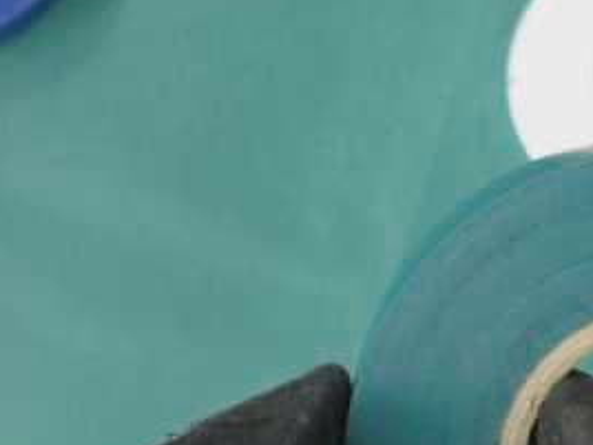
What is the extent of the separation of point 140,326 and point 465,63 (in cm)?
10.6

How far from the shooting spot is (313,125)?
369mm

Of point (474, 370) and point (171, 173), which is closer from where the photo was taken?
point (474, 370)

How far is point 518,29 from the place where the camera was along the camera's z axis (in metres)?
0.36

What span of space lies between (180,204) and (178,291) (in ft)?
0.07

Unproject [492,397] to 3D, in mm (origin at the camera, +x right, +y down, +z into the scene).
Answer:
(20, 18, 145)

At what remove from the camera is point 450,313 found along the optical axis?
0.471 feet

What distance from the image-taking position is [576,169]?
0.14m

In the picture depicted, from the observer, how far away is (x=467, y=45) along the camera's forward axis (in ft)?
1.22

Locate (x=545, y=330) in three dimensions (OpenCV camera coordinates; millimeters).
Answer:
(25, 11, 143)

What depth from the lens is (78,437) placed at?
0.37m

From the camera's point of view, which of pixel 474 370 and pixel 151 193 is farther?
pixel 151 193

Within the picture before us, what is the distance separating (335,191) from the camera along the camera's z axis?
370mm

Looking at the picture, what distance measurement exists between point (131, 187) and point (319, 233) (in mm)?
48

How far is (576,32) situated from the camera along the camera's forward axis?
1.158 feet

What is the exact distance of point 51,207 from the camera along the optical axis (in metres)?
0.37

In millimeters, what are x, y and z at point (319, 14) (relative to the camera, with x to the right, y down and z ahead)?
(6, -52, 369)

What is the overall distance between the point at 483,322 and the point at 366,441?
1.7 cm

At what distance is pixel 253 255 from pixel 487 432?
22.7cm
